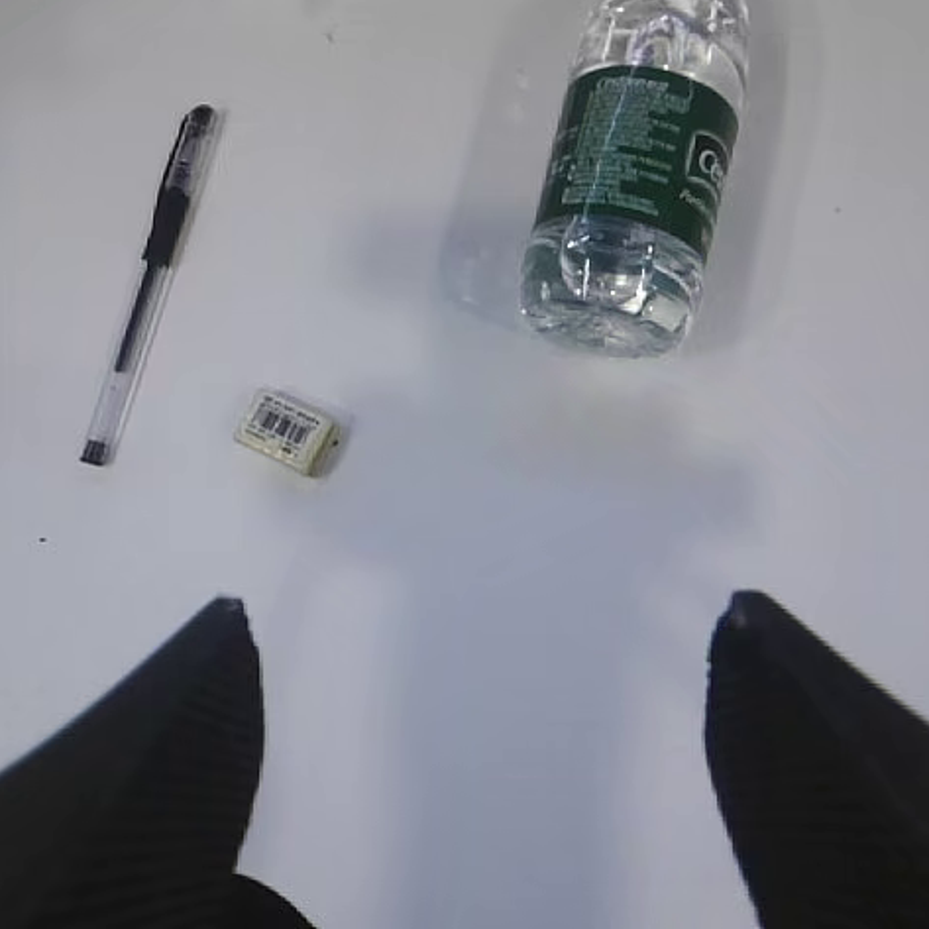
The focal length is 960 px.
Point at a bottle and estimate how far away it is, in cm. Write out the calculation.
Pixel: (655, 99)
Edges: (555, 144), (724, 182)
Span in pixels = sqrt((724 - 555)^2 + (182 - 144)^2) = 173 px
Actual span: about 5.7 cm
Depth = focal length * actual span / span in pixels = 960 * 5.7 / 173 = 31.6 cm
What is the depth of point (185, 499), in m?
0.362
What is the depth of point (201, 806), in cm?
9.7
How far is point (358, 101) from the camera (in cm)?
39.2
